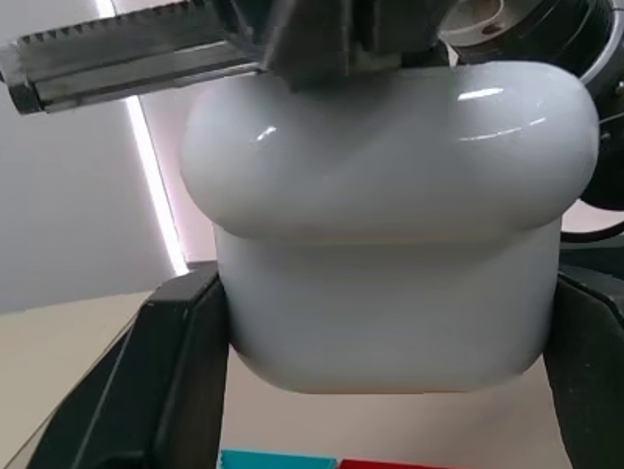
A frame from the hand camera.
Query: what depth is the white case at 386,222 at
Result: About 0.076 m.
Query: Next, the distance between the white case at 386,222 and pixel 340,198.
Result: Roughly 0.007 m in a straight line.
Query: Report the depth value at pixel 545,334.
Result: About 0.088 m from the camera.
